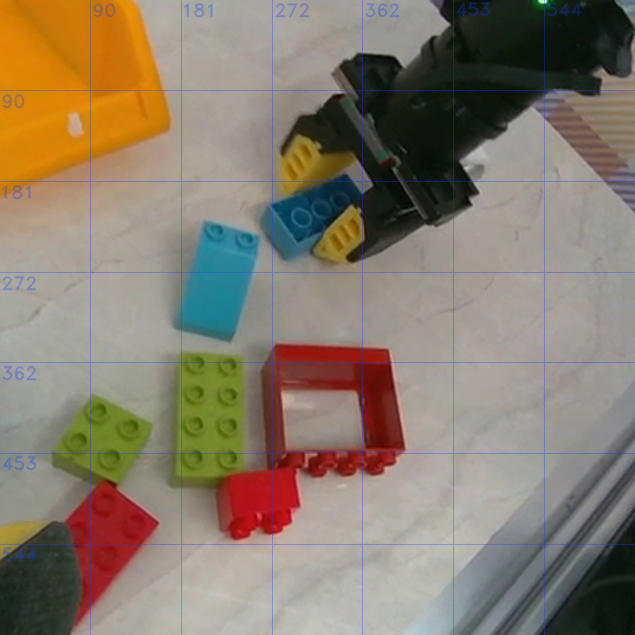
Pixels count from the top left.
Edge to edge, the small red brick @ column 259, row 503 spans 4 cm.
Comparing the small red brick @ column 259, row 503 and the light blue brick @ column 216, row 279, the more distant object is the light blue brick.
